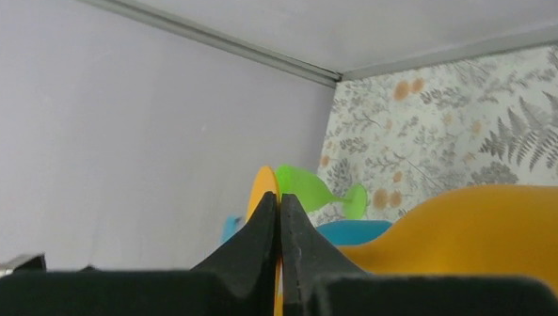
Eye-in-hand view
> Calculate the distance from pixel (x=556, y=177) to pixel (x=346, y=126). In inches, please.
18.3 inches.
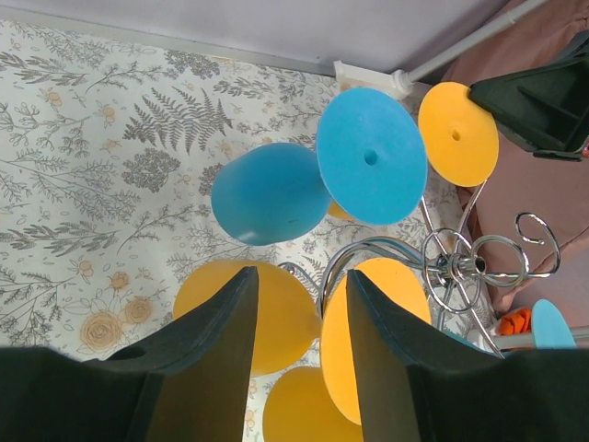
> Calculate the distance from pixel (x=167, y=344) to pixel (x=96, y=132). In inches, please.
18.6 inches.
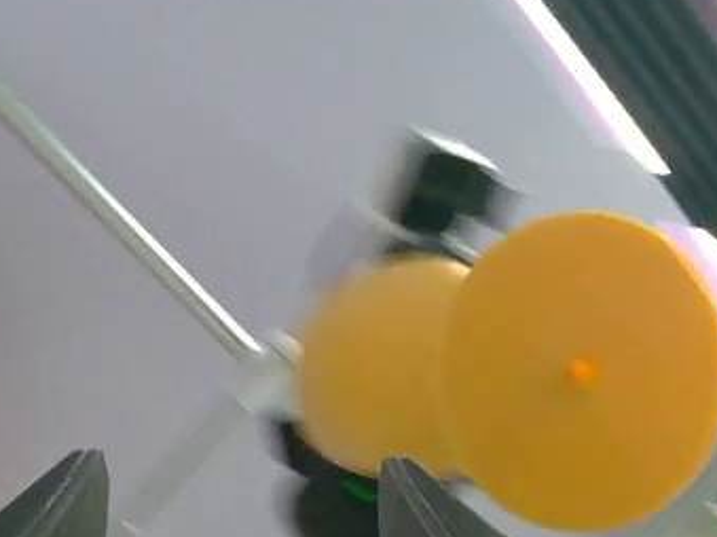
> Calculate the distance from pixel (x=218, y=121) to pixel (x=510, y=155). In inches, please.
11.3 inches.
